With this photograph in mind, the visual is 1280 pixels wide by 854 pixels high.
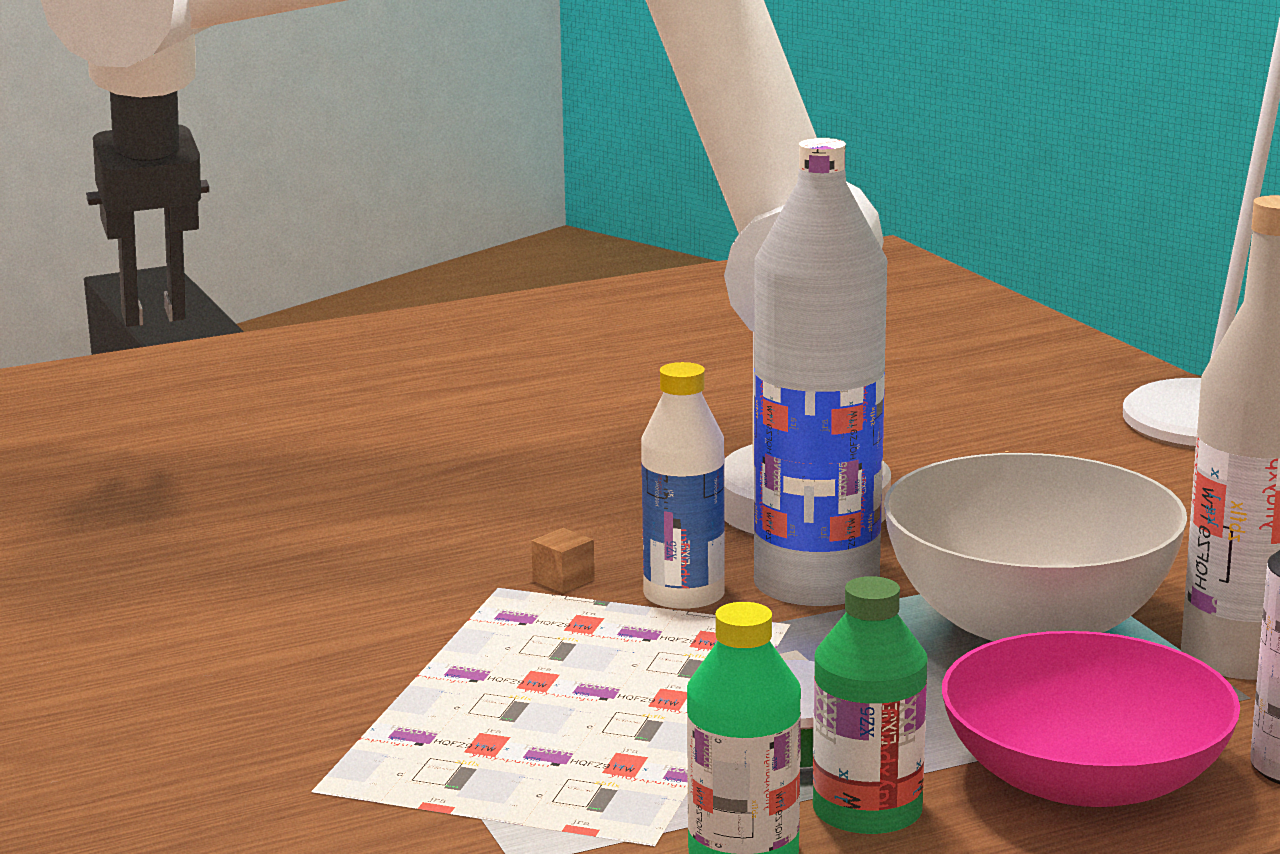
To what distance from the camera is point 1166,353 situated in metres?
4.580

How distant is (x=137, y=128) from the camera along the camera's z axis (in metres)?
1.664

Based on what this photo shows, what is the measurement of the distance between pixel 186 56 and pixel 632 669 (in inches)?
21.60

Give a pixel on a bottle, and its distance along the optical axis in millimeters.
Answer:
[683, 494], 1541 millimeters

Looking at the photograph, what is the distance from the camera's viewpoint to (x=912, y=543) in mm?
1474

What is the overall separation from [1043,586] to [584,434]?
0.552 m

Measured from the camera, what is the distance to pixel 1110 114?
4.519 m

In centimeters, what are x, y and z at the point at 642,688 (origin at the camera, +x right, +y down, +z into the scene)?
(0.2, 16.5, 145.8)

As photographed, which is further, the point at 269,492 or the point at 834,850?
the point at 269,492

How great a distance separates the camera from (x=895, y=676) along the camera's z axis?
4.123 feet

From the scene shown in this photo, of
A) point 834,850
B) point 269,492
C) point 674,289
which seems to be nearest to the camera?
point 834,850

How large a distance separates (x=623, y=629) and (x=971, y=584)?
24.0 centimetres

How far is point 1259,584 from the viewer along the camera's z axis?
143.4 cm

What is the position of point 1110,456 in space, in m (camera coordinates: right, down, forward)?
(0.372, 0.023, 1.824)

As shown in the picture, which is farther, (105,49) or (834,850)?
(105,49)

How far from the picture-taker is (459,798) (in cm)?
133.1

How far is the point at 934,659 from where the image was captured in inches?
58.70

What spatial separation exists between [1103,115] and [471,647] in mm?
3271
